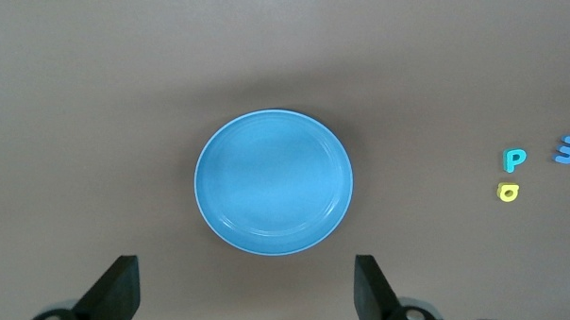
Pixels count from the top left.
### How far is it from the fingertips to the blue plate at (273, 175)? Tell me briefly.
The blue plate at (273, 175) sits 0.308 m from the gripper's fingertips.

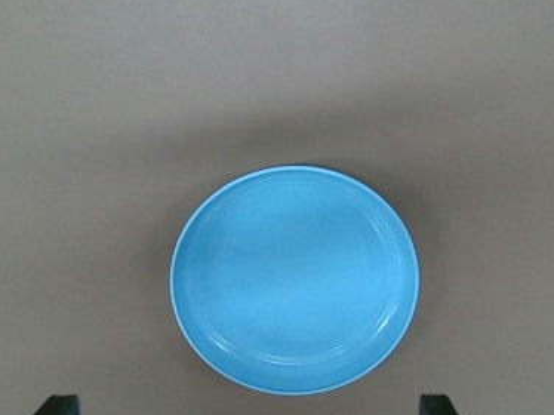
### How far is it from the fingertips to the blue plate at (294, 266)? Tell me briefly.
The blue plate at (294, 266) sits 0.307 m from the gripper's fingertips.

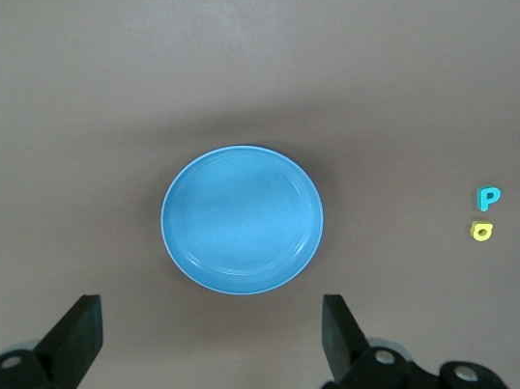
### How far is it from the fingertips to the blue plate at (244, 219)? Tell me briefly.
The blue plate at (244, 219) sits 0.311 m from the gripper's fingertips.

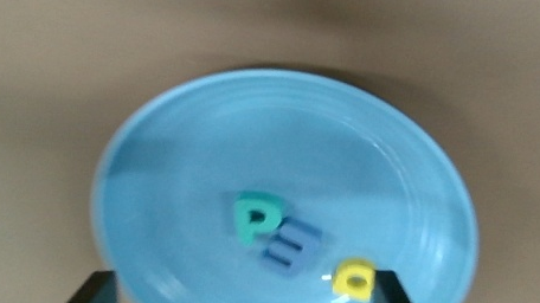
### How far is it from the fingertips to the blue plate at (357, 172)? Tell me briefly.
The blue plate at (357, 172) sits 0.094 m from the gripper's fingertips.

